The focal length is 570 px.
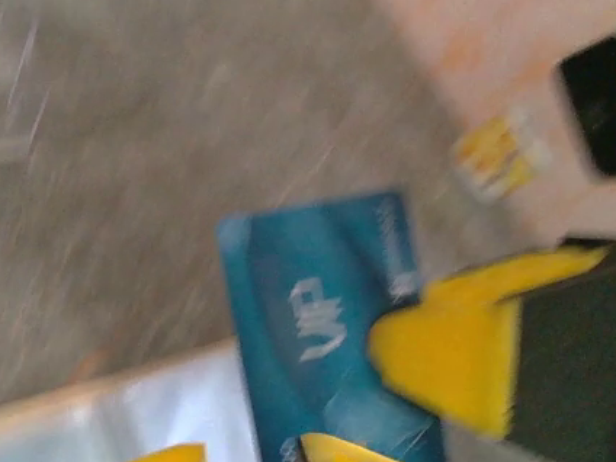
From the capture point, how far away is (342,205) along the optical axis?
0.16 meters

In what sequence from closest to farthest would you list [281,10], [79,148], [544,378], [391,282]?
1. [544,378]
2. [391,282]
3. [79,148]
4. [281,10]

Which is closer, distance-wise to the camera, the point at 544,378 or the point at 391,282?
the point at 544,378

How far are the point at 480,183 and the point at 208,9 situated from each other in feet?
1.03

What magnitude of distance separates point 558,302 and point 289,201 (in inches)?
9.15

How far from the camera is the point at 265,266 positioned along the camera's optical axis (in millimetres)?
157

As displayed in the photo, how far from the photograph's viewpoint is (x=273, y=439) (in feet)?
0.52

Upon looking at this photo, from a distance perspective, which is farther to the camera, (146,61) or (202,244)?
(146,61)

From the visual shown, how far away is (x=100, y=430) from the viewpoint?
7.89 inches

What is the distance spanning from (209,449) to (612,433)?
147 mm

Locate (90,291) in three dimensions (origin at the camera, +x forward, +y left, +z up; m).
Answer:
(0.231, 0.091, -0.025)

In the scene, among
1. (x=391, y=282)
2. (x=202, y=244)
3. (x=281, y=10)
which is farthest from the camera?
(x=281, y=10)

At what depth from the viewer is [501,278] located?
0.17 meters

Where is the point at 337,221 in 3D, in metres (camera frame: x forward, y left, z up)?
(0.160, -0.008, 0.003)

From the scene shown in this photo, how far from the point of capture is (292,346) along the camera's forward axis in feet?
0.52

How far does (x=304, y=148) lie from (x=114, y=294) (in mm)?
202

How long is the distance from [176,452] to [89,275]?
0.561 feet

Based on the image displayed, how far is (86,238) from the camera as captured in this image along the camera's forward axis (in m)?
0.24

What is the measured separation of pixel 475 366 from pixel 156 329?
14.7 centimetres

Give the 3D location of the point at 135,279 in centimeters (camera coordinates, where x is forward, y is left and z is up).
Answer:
(24.9, 7.7, -2.2)

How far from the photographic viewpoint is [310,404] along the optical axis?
0.525 feet

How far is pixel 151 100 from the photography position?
31.7 cm

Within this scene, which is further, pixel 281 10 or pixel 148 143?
pixel 281 10
